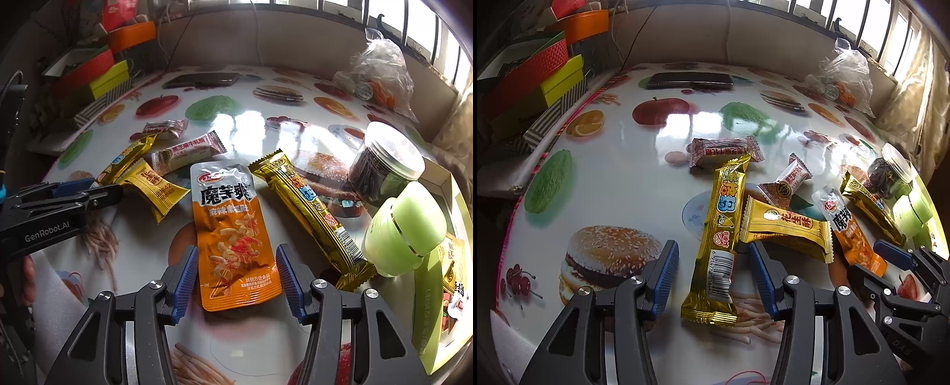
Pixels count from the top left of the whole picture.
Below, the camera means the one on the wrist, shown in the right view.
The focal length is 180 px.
Q1. Which is at a greater distance from the camera, the gold snack bar at (x=718, y=237) or the spot at pixel (x=692, y=50)?
A) the gold snack bar at (x=718, y=237)
B) the spot at pixel (x=692, y=50)
A1. B

Q2. Under 50 cm from the camera, the spot at pixel (x=804, y=114)?
A) No
B) Yes
A2. B

Q3. Say which is more distant from the camera: the spot at pixel (x=765, y=273) or the spot at pixel (x=743, y=172).
A) the spot at pixel (x=743, y=172)
B) the spot at pixel (x=765, y=273)
A3. A

Q4. Estimate the distance from the camera to the spot at pixel (x=758, y=105).
A) 26 cm
B) 50 cm
C) 94 cm
A4. A

Q5. Length of the straight line joining the spot at pixel (x=743, y=172) and the gold snack bar at (x=718, y=237)?
A) 6 cm
B) 27 cm
C) 13 cm
D) 3 cm
A5. A

Q6. Depth to the spot at pixel (x=576, y=229), please.
A) 12 cm
B) 8 cm
A6. A

